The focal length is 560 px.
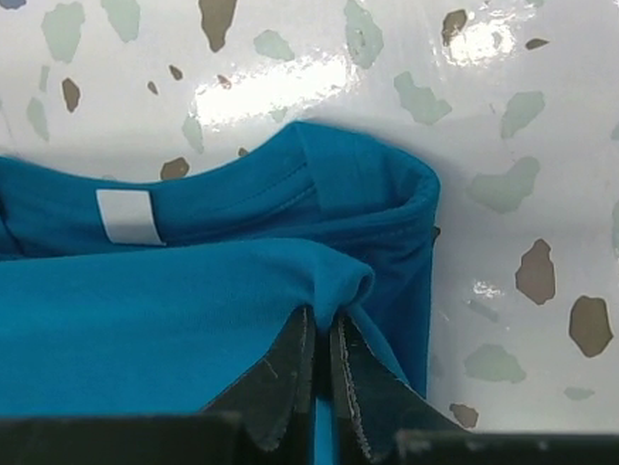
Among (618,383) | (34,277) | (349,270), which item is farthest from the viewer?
(34,277)

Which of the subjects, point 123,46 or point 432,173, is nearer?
point 432,173

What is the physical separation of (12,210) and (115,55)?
0.087 metres

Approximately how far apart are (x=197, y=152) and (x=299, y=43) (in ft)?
0.181

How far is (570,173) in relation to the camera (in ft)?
0.521

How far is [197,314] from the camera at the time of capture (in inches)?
6.68

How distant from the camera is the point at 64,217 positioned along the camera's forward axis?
0.765ft

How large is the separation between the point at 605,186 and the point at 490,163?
0.033 m

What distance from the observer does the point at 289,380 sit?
9.4 centimetres

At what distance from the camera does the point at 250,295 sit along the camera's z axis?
16.0cm

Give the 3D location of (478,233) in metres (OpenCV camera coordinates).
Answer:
(0.053, 0.000, 0.174)

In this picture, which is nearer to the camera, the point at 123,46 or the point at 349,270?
the point at 349,270

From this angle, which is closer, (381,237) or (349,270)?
(349,270)

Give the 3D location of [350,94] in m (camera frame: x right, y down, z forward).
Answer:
(0.013, -0.043, 0.177)

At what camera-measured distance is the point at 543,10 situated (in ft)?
0.493

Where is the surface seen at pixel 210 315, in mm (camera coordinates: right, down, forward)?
(-30, 25, 168)

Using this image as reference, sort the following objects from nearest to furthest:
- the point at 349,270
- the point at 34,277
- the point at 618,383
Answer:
1. the point at 349,270
2. the point at 618,383
3. the point at 34,277

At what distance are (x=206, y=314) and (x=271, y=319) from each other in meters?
0.022

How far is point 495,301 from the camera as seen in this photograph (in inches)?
7.00

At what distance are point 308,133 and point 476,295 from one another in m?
0.076

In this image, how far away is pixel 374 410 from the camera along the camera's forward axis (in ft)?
0.262

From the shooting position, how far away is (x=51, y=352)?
0.656 feet

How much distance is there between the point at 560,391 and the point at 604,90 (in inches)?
3.76
